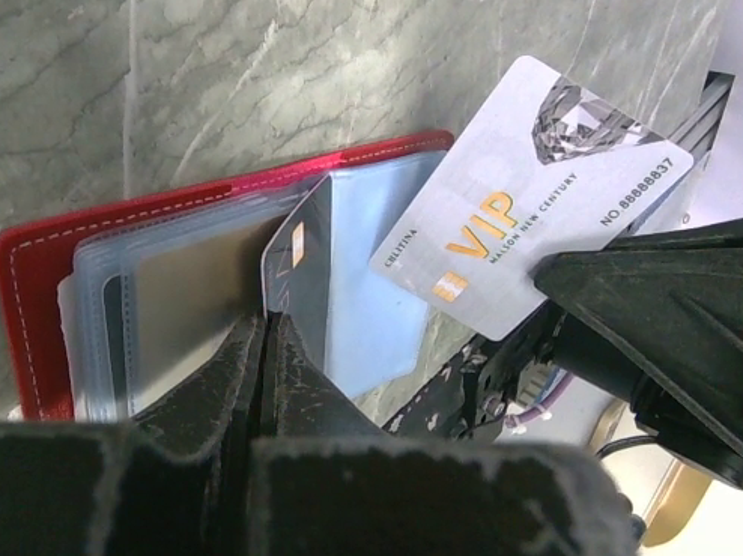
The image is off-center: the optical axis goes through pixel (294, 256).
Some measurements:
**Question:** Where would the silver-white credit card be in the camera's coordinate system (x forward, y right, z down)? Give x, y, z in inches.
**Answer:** 6.4, 2.8, -0.9

